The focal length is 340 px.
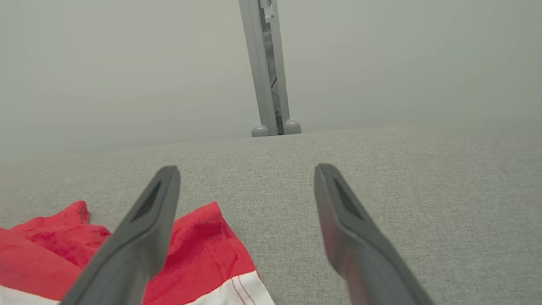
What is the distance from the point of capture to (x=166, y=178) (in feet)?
0.312

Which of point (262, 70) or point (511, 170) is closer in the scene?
point (511, 170)

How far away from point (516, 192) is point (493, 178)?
0.078 ft

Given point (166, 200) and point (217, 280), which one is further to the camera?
point (217, 280)

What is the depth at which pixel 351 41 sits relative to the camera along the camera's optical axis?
674mm

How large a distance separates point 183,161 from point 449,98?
0.575 meters

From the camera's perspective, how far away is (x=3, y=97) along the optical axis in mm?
766

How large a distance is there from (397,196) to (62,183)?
1.312 feet

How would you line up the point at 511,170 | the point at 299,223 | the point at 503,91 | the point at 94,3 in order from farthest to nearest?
1. the point at 503,91
2. the point at 94,3
3. the point at 511,170
4. the point at 299,223

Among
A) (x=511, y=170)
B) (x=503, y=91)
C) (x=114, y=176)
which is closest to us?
(x=511, y=170)

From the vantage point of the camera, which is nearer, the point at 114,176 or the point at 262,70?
the point at 114,176

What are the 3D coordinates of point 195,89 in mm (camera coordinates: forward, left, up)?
(738, 171, 142)

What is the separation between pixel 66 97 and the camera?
760 millimetres

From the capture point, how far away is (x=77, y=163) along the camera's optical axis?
47.0 centimetres

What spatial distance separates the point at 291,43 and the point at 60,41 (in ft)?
1.648

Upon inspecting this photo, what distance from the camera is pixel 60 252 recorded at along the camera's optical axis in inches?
9.73

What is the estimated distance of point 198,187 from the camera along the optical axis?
0.362 m

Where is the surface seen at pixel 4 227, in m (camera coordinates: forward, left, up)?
(0.341, 0.293, -0.083)

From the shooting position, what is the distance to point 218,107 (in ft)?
2.492

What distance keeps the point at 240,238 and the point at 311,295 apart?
80 mm

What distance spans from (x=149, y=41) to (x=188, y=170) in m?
0.415

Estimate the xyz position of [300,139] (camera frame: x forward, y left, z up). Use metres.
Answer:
(0.453, -0.038, 0.017)

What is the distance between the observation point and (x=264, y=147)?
17.23 inches
